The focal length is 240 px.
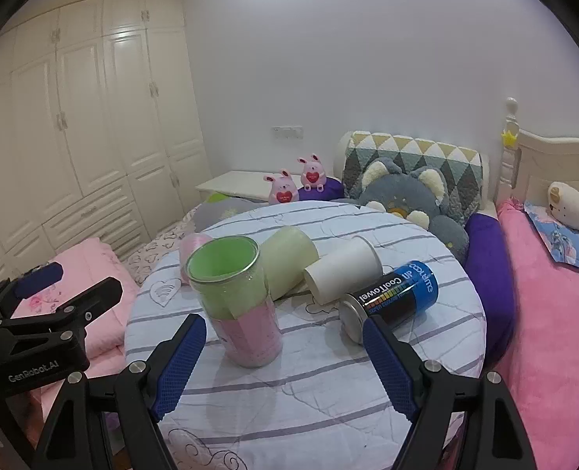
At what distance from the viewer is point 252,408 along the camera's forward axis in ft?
0.62

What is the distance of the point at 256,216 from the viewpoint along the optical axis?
556 millimetres

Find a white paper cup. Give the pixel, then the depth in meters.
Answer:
(340, 270), 0.289 meters

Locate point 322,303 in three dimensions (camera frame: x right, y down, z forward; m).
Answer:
(0.042, 0.085, 0.292)

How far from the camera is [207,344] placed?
26.5cm

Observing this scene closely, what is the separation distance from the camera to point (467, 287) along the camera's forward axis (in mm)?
292

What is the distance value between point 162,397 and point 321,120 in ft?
4.79

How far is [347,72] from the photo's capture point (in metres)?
1.06

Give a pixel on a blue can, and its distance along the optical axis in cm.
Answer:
(393,300), 22.7 cm

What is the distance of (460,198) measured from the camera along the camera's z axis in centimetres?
82.1

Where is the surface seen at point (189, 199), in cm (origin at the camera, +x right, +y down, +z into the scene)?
(-90.5, -33.2, 204.6)

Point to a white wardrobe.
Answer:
(72, 143)

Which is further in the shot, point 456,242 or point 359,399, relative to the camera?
point 456,242

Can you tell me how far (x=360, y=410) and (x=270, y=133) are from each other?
1.64 meters

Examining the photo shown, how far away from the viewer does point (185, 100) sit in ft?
5.69

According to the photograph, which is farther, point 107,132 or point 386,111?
point 107,132

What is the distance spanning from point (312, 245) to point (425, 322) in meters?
0.18

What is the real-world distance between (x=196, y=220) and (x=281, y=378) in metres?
1.31

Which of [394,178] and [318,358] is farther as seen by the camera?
[394,178]

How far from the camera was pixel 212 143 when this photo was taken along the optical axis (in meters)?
1.95
